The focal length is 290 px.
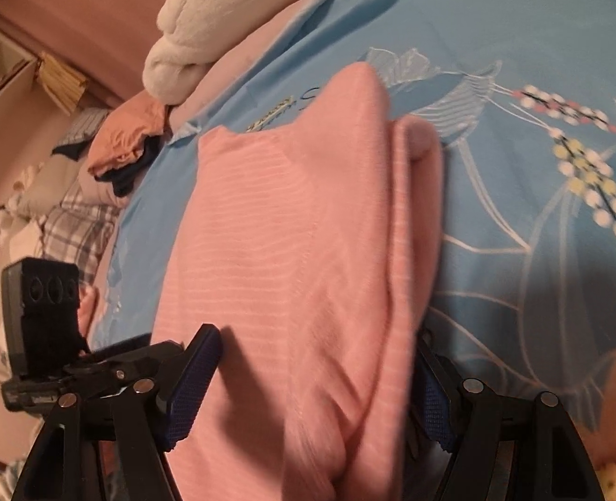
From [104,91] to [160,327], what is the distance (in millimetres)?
1753

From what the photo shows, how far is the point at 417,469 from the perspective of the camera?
75mm

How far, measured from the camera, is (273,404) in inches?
3.97

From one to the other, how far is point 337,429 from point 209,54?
22.49 inches

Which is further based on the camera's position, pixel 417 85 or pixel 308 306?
pixel 417 85

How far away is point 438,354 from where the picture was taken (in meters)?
0.094

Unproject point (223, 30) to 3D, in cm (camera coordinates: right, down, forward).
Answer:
(-14.1, -36.6, 36.1)

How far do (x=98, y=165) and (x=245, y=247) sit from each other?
0.685 metres

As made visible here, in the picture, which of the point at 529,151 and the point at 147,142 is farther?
the point at 147,142

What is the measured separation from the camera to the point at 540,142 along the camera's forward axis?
94mm

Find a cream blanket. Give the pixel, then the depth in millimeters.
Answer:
[215, 21], 338 millimeters

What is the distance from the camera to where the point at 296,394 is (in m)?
0.081

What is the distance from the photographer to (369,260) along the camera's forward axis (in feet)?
0.284

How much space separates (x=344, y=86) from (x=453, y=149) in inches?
2.66

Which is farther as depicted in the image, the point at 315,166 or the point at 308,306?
the point at 315,166

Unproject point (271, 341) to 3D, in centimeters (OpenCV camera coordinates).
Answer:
(-1.5, 3.6, 10.9)

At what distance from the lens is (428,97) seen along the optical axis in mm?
157

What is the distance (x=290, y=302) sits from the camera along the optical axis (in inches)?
4.22
